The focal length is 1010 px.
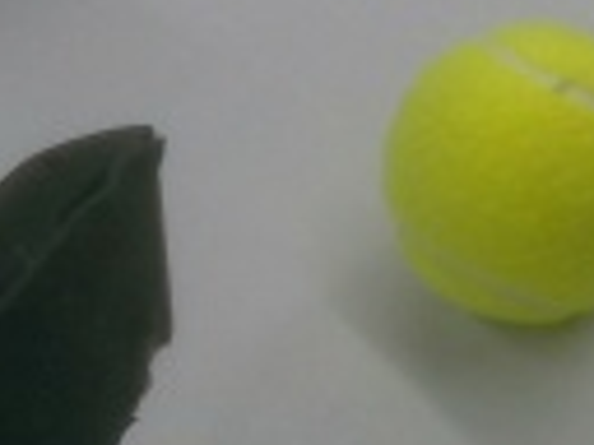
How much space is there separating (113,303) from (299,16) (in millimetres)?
270

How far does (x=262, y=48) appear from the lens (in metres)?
0.333

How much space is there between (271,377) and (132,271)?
0.161m

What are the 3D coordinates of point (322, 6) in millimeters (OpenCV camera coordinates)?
(9, -74, 346)

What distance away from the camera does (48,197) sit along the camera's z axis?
0.080m

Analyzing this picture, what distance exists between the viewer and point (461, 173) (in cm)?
20.5

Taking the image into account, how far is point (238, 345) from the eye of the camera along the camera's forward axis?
9.92 inches

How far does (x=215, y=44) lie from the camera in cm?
33.7

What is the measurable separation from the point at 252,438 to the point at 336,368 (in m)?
0.025

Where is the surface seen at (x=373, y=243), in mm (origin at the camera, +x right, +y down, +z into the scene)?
(21, 5, 268)

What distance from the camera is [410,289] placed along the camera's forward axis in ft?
0.838

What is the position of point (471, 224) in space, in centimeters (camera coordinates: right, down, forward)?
(3.6, 0.0, 20.6)

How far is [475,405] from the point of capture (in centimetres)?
23.0

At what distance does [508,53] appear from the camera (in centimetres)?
21.0

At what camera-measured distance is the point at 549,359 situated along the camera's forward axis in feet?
0.770
